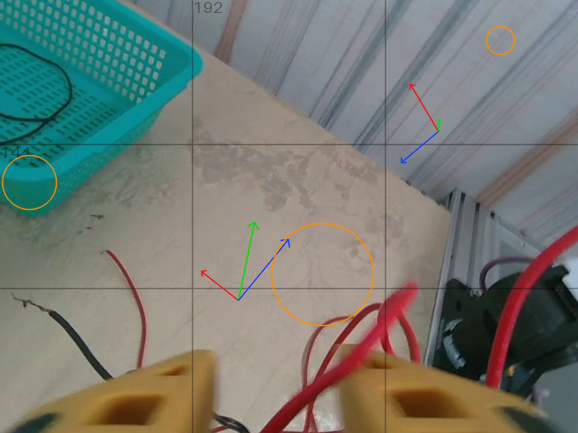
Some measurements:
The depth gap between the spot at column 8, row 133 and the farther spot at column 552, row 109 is 176 mm.
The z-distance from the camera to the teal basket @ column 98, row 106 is 475 mm.
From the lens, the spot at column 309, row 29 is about 638 mm away.
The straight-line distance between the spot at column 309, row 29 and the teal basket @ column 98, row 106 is 351 mm.
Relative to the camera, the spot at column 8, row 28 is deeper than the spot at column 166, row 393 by 411 mm.
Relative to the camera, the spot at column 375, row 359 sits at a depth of 83 mm.
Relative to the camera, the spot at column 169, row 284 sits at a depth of 381 mm.
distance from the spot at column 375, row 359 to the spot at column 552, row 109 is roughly 635 mm
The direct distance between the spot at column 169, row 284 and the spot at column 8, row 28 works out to 396 mm.
